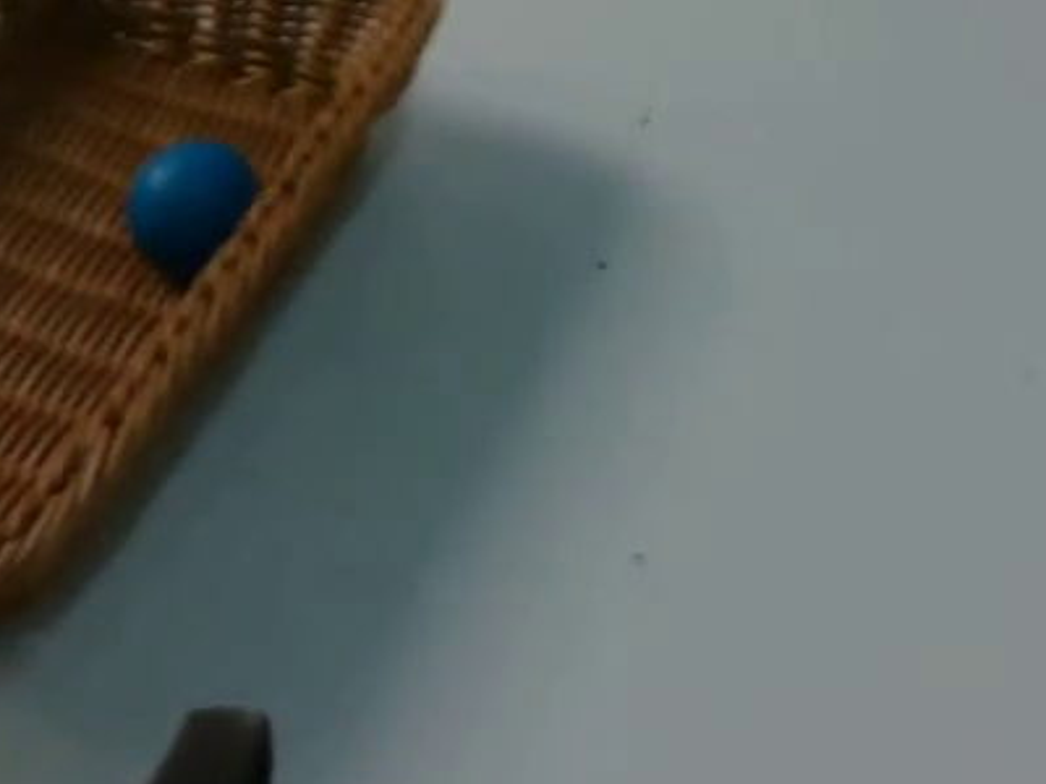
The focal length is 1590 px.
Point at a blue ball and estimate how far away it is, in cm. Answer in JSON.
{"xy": [197, 184], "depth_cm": 50.4}
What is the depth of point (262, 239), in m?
0.467
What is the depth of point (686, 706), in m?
0.433
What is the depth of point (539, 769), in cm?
42.2
